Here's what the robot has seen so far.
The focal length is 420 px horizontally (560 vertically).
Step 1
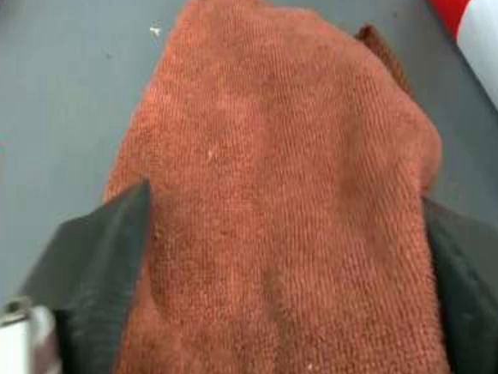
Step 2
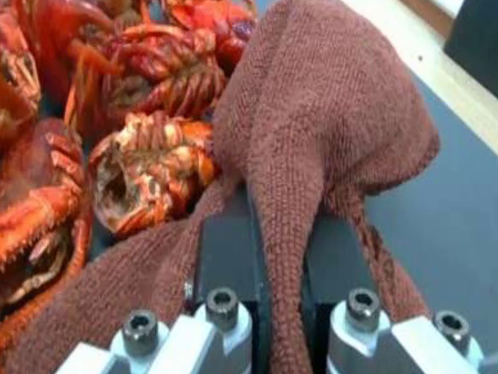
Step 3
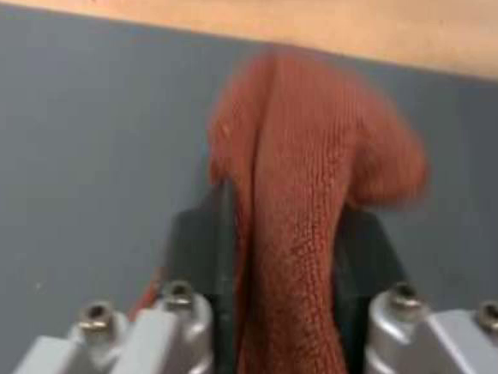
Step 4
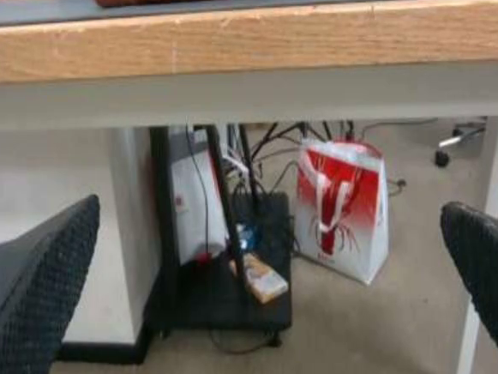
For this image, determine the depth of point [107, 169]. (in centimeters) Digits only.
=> 97.9
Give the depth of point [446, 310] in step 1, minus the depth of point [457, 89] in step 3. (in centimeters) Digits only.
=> -26.2
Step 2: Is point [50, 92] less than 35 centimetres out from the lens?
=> yes
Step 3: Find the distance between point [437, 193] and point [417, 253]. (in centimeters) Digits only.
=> 5.0
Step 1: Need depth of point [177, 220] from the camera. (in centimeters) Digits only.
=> 12.9
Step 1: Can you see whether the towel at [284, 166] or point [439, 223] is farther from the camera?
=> towel at [284, 166]
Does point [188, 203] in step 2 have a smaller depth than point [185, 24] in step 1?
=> yes
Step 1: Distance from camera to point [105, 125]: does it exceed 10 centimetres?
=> yes
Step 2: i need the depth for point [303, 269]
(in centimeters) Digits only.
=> 10.1
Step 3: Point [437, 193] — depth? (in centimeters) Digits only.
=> 26.4
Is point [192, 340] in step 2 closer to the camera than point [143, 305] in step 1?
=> yes
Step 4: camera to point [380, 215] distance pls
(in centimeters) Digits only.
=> 134.5
